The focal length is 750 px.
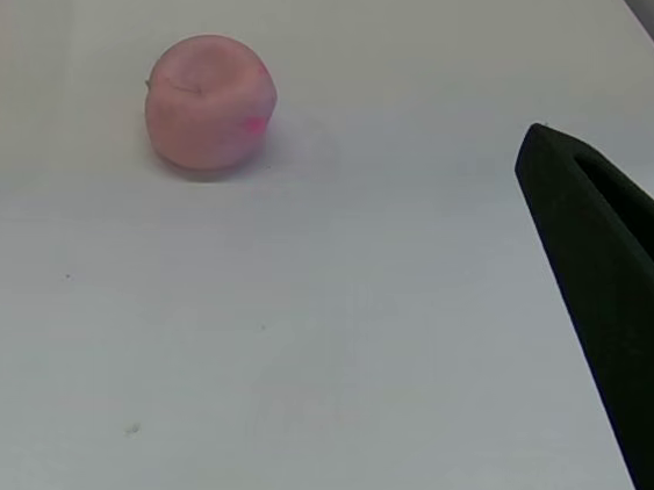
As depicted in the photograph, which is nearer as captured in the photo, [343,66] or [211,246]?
[211,246]

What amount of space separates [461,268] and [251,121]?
0.345 ft

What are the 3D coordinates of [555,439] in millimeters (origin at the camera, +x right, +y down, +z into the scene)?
(74, 64, 280)

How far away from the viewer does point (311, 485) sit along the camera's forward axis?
25.2cm

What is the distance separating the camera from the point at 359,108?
1.268ft

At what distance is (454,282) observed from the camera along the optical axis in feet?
1.048

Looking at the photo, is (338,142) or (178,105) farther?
(338,142)

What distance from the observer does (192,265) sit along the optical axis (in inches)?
11.94

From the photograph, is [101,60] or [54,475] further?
[101,60]

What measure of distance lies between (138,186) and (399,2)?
21.8 centimetres

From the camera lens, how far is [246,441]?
258 mm

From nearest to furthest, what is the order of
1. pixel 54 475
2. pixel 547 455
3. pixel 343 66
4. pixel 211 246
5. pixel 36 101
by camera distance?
pixel 54 475, pixel 547 455, pixel 211 246, pixel 36 101, pixel 343 66

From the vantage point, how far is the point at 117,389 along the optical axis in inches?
10.31

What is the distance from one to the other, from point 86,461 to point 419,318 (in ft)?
0.445

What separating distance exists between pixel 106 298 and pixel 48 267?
0.030 metres

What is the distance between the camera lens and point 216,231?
0.318 meters

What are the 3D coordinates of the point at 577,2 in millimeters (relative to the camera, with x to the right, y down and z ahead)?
(147, -147, 482)

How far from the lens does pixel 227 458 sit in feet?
0.831

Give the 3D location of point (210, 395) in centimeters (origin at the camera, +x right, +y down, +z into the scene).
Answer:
(-4.2, 5.3, 26.7)

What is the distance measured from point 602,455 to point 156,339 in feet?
0.509

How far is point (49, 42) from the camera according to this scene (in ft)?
1.287

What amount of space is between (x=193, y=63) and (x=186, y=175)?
0.051 m

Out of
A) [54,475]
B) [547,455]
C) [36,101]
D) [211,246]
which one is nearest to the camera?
[54,475]
